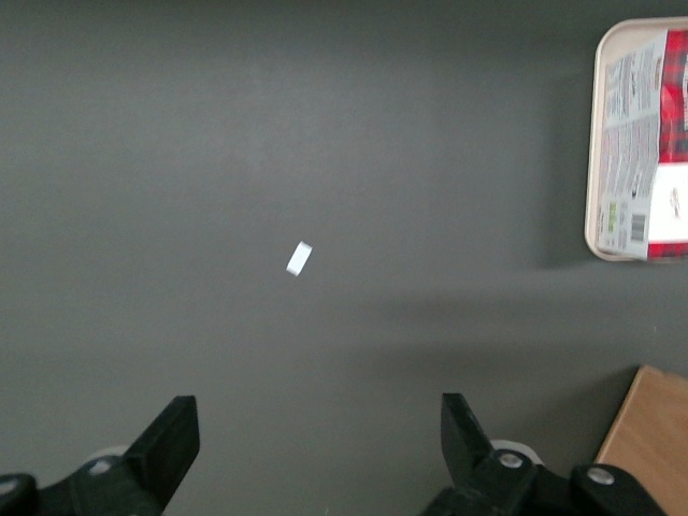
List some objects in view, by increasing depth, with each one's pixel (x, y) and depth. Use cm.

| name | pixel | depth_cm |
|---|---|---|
| red white package | [642, 202] | 41.5 |
| beige plastic tray | [626, 37] | 46.5 |
| brown wooden block | [647, 438] | 47.9 |
| small white rectangle | [302, 252] | 51.8 |

